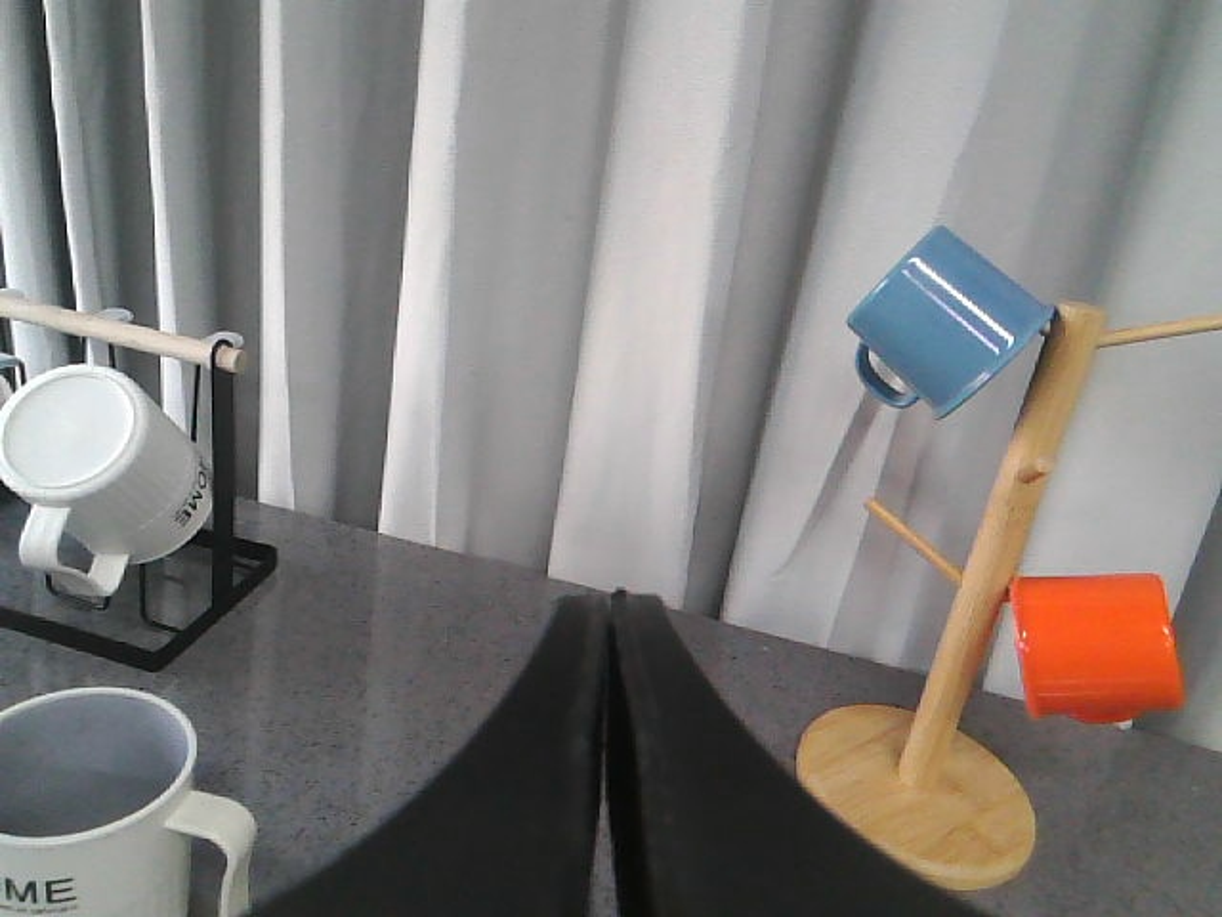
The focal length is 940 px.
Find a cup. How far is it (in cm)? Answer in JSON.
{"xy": [944, 319], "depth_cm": 42.8}
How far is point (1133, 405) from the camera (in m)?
0.555
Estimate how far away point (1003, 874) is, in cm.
48.7
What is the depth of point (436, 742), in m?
0.522
